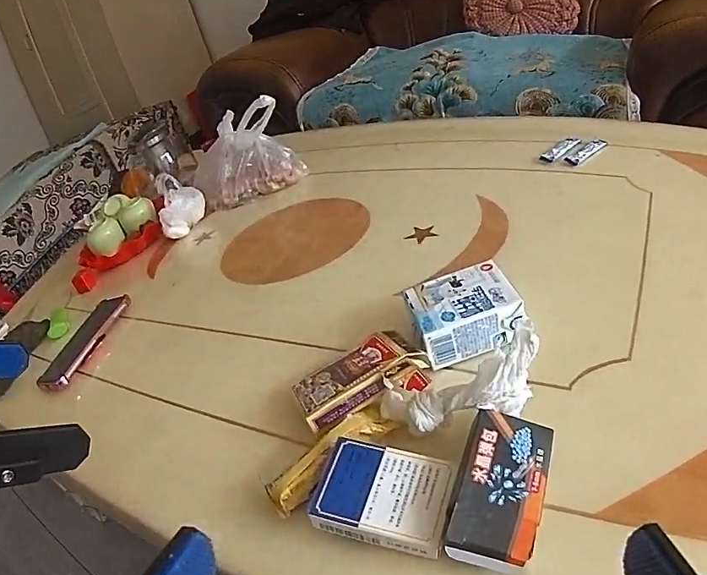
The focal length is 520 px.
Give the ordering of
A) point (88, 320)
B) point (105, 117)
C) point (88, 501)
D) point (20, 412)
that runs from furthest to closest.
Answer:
point (105, 117) → point (88, 320) → point (20, 412) → point (88, 501)

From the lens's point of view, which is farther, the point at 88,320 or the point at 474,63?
the point at 474,63

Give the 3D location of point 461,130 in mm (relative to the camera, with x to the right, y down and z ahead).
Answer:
(169, -262, 815)

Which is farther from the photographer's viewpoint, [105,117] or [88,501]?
[105,117]

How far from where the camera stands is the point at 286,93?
154.8 centimetres

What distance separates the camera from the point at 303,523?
1.094 ft

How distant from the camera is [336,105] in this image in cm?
144.5

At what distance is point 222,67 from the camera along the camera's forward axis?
1638 mm

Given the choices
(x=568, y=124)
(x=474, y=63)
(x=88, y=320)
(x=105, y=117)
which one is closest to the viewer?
(x=88, y=320)

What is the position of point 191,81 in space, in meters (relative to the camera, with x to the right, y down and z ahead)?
(-0.930, -1.190, 2.700)

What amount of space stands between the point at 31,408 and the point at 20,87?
3409 mm

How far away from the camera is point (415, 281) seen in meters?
0.517

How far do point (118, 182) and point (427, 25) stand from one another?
116.3cm

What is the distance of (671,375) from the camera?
334mm

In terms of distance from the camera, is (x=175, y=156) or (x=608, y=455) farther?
(x=175, y=156)

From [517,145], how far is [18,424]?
30.99 inches

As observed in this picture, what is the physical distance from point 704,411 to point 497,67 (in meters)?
1.144

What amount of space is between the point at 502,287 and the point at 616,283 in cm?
12.2

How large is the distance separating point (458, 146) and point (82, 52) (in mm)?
2604

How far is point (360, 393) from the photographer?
0.379 metres

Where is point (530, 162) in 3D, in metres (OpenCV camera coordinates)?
(0.233, -0.176, 0.664)

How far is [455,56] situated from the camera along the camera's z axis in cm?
133.6

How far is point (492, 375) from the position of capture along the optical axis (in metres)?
0.301
